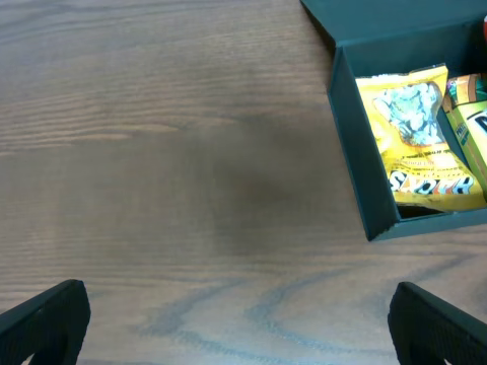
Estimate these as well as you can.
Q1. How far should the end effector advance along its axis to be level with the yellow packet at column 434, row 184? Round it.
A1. Approx. 20 centimeters.

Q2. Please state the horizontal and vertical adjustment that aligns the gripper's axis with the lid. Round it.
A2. Right: 13 centimeters, up: 7 centimeters.

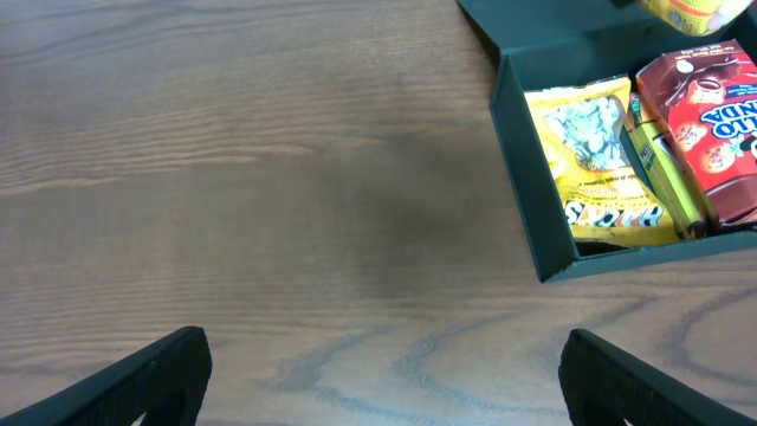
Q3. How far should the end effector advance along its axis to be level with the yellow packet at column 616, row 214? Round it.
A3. Approx. 20 centimeters.

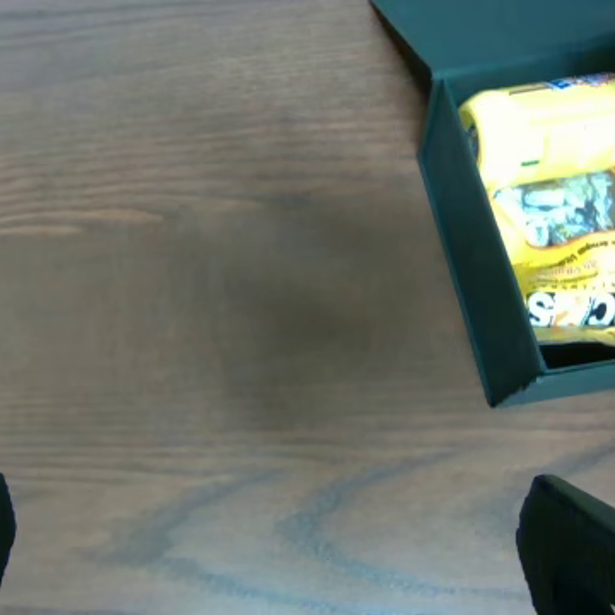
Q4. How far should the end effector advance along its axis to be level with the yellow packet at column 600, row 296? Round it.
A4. Approx. 20 centimeters.

